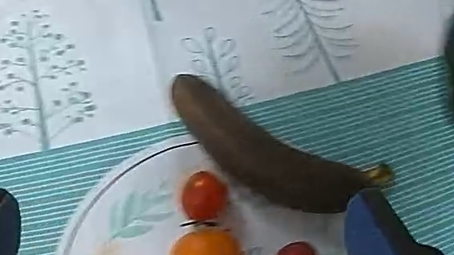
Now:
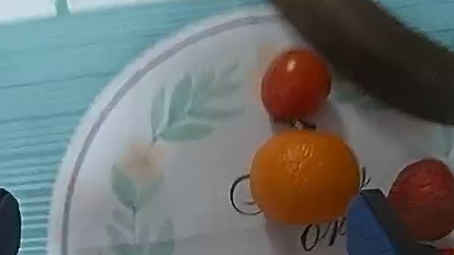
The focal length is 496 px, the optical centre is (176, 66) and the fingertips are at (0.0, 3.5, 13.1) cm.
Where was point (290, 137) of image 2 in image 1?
[199, 232]
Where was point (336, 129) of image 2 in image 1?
[231, 225]
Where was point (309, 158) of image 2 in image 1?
[212, 245]
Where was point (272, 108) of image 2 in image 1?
[188, 213]
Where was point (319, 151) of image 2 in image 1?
[218, 241]
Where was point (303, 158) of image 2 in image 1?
[208, 245]
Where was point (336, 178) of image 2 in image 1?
out of view
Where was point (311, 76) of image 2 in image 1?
[214, 190]
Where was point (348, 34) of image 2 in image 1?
[240, 158]
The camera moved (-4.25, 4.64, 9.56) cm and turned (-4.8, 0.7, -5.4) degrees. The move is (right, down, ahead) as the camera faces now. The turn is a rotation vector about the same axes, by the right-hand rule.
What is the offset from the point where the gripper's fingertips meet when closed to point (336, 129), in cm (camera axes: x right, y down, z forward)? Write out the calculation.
Match in image 1: (231, 225)
Lens distortion: small
Corrected for the turn = (231, 225) rotated by (4.8, -0.7, 5.4) degrees = (211, 184)
Shift in x = 211 − 336 = -125 px
Pixels from centre = 211 − 176 = 35 px
Depth = (focal length × move right − pixels from centre × move ahead) / shift = (496 × (-4.25) − 35 × 9.56) / (-125) = (-2108 − 334.6) / (-125) = -2442.6 / (-125) = 19.5 cm
Right of the camera ≈ 6.6 cm
Down from the camera ≈ 2.6 cm
From the fingertips = (right, down, depth) − fingertips = (6.6, 2.6, 19.5) − (0.0, 3.5, 13.1) = (6.6, -0.9, 6.4) cm
Would the fingertips close on that exact spot? no
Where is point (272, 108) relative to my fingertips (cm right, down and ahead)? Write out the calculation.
Match in image 1: (188, 213)
Lens distortion: small
Corrected for the turn = (188, 213) rotated by (4.8, -0.7, 5.4) degrees = (170, 169)
Shift in x = 170 − 272 = -102 px
Pixels from centre = 170 − 176 = -6 px
Depth = (focal length × move right − pixels from centre × move ahead) / shift = (496 × (-4.25) − (-6) × 9.56) / (-102) = (-2108 − (-57.36)) / (-102) = -2050.64 / (-102) = 20.1 cm
Right of the camera = (x − centre x) × depth / focal length = (272 − 176) × 20.1 / 496 = 3.9 cm
Down from the camera = (y − centre y) × depth / focal length = (108 − 66) × 20.1 / 496 = 1.7 cm
From the fingertips = (right, down, depth) − fingertips = (3.9, 1.7, 20.1) − (0.0, 3.5, 13.1) = (3.9, -1.8, 7.0) cm
Would the fingertips close on that exact spot? no
